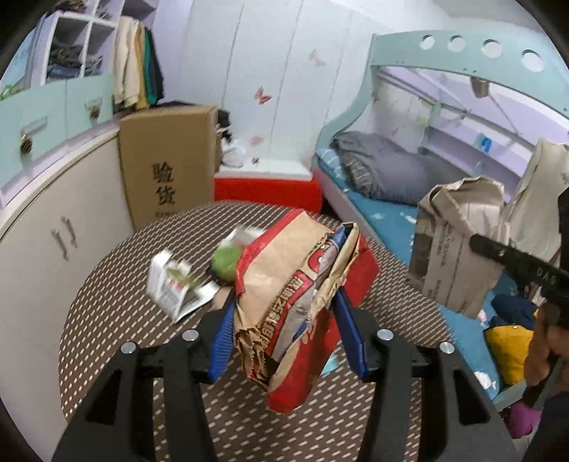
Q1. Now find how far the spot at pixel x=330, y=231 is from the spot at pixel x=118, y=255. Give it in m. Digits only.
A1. 0.32

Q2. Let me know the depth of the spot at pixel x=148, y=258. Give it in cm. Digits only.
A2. 28

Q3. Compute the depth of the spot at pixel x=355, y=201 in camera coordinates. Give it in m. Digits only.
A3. 1.23

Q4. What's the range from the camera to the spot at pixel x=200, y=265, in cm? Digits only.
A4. 29

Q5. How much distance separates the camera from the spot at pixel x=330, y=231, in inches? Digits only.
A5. 5

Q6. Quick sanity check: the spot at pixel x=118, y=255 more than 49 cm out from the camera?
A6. no

